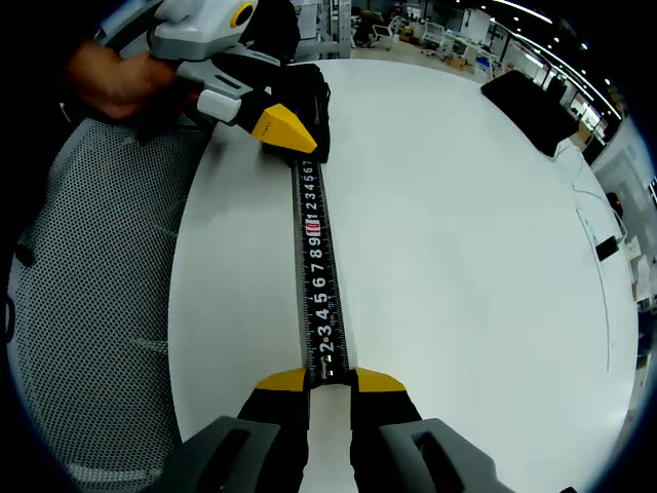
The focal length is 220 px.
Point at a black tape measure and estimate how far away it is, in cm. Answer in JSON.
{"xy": [326, 362], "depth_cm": 10.7}
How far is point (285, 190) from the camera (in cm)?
17.8
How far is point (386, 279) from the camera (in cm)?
14.8
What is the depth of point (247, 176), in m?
0.19
